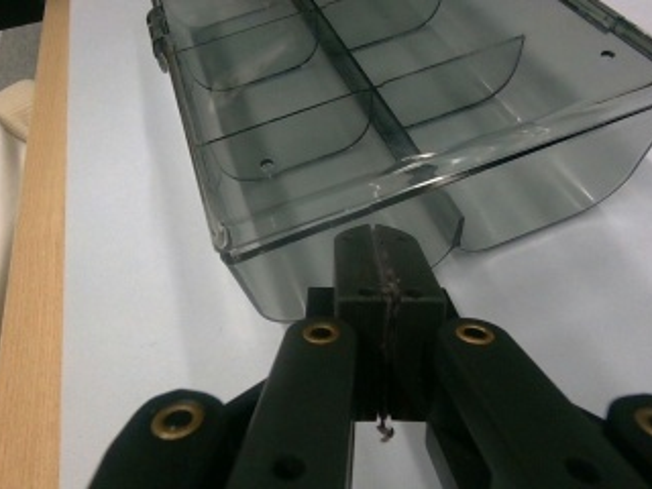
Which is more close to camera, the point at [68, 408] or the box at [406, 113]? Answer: That would be the point at [68, 408].
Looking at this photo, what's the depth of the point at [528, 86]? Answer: Looks like 6.6 inches.
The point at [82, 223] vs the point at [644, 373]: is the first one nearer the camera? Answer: no
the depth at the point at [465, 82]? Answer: Approximately 7.3 inches.
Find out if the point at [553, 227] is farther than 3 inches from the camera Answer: yes
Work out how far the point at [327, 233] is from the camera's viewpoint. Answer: Its depth is about 4.1 inches.
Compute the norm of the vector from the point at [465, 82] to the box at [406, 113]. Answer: My estimate is 1.2 inches.
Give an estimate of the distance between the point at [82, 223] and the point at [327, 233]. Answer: 4.6 inches
